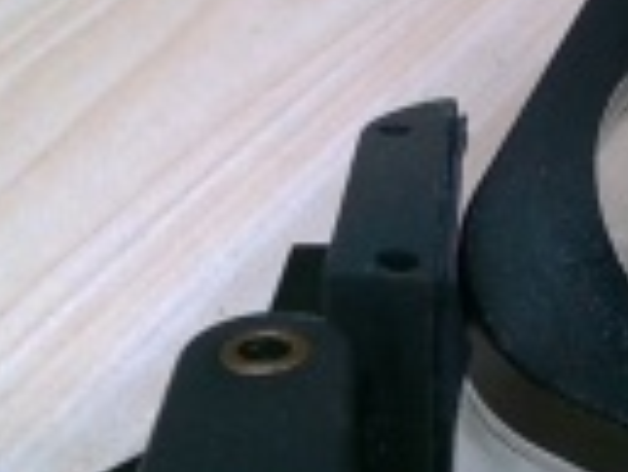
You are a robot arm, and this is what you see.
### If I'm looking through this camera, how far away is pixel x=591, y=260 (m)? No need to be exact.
Roughly 0.10 meters.

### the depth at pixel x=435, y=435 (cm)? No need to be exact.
Roughly 8 centimeters.

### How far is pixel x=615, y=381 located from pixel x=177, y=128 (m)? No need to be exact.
Roughly 0.14 meters.

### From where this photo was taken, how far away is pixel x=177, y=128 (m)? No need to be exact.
Roughly 0.22 meters.

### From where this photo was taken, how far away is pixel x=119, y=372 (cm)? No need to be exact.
Roughly 19 centimeters.

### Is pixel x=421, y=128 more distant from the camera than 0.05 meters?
Yes.

